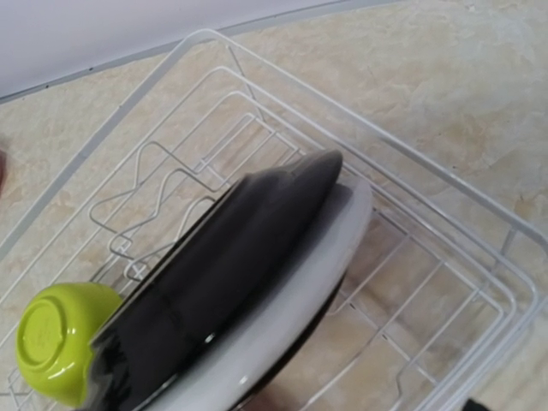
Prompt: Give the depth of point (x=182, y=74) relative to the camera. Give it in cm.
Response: About 50.3 cm.

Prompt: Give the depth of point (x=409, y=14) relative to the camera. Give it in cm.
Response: About 40.4 cm.

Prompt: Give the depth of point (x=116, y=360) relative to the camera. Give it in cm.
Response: About 16.8 cm.

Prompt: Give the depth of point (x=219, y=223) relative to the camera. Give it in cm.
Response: About 19.0 cm.

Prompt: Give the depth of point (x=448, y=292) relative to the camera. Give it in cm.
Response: About 28.8 cm.

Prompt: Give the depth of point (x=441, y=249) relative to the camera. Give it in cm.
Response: About 30.2 cm.

